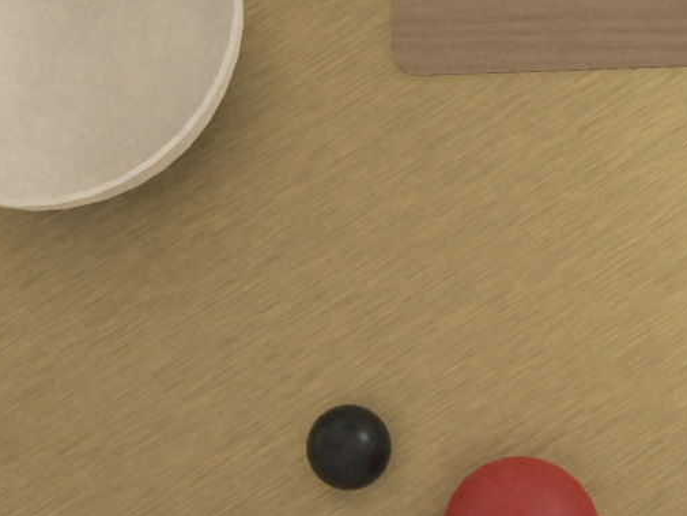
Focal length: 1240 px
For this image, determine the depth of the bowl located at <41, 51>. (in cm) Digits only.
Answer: 64.5
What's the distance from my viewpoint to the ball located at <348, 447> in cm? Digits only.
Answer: 55.7
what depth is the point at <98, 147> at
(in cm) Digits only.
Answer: 63.0
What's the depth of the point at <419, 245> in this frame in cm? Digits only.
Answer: 61.1
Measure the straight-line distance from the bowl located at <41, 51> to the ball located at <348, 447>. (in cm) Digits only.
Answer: 26.5
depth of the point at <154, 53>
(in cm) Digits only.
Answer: 63.9
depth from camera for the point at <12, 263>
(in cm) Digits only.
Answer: 63.0
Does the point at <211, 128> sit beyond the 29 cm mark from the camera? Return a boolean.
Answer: true
